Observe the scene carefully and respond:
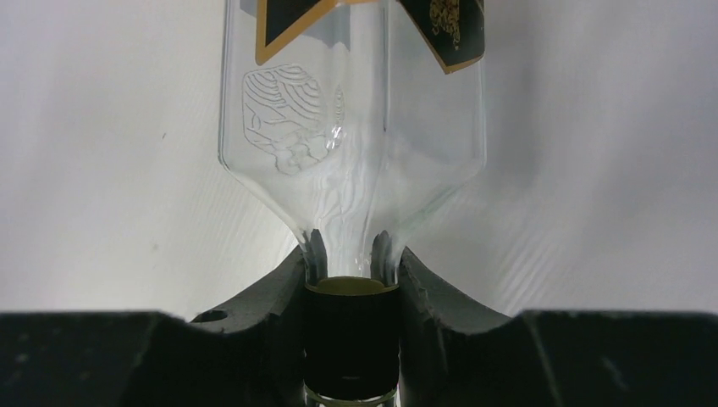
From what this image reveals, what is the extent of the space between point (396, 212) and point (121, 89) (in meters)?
0.23

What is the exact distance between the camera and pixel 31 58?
0.862 feet

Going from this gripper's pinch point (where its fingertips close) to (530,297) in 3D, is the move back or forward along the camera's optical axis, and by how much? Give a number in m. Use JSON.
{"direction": "forward", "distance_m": 0.026}

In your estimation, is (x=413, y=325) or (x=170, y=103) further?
(x=170, y=103)

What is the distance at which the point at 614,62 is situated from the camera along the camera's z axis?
0.530 feet

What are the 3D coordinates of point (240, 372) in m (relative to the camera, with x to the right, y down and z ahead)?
(-0.018, 0.025, 0.055)

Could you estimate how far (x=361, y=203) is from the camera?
10.4 centimetres

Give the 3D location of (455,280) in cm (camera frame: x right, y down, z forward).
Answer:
(5.0, 3.8, 18.5)

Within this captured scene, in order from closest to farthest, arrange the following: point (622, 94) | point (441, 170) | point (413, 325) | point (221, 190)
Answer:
1. point (413, 325)
2. point (441, 170)
3. point (622, 94)
4. point (221, 190)

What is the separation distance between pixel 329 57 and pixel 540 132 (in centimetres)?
11.9

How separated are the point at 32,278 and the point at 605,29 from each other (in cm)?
39.5

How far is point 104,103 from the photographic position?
0.806 feet

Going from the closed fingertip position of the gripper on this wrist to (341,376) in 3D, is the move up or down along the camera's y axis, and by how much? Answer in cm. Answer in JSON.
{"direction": "down", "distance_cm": 3.1}

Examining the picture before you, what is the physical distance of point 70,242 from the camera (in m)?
0.26

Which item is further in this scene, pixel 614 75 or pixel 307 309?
pixel 614 75

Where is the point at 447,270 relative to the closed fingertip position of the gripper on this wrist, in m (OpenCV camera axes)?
(0.047, 0.016, 0.037)

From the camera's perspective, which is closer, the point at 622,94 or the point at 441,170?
the point at 441,170

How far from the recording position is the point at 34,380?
3.1 cm

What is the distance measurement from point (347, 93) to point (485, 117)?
0.336ft

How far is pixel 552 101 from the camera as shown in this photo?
169 millimetres

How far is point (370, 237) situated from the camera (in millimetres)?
106

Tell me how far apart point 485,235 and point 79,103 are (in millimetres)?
280

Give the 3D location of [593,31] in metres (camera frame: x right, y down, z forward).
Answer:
(0.106, -0.078, 0.164)

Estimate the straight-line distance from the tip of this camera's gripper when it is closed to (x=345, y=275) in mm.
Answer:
44

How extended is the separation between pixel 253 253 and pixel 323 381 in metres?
0.13

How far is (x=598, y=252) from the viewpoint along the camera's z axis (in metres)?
0.17

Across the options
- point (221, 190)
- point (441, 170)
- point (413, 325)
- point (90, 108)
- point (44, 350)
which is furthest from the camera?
point (90, 108)
